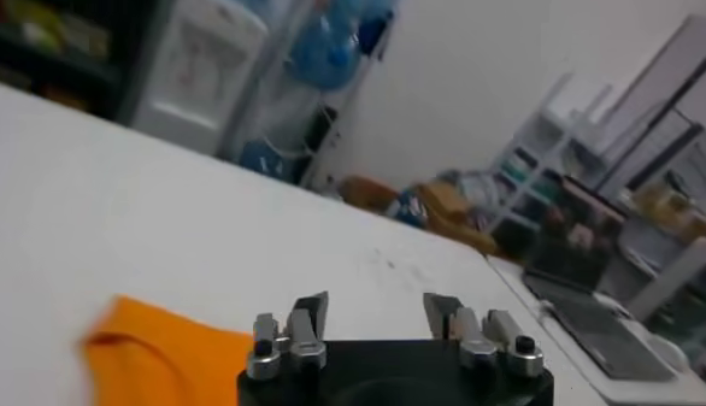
### What is the range offset of the surface at column 669, row 333 behind the shirt seen at column 166, row 365?
1.79 metres

### So how far away from us is the surface at column 382, row 42 in this picture?
1.61 metres

### Would you say the surface at column 298, row 249 is behind the surface at column 625, row 376, depth-wise, from the camera's view?
no

### Measure the surface at column 625, row 376 to the shirt seen at column 166, row 365, straight line.
0.79 metres

### Depth-wise, how much farther is the surface at column 549, row 54 than the surface at column 135, row 19?
0.77 metres

